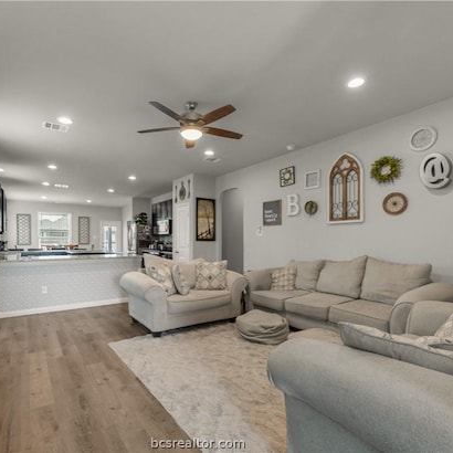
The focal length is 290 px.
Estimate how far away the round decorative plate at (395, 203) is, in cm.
337.5
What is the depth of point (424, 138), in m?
3.130
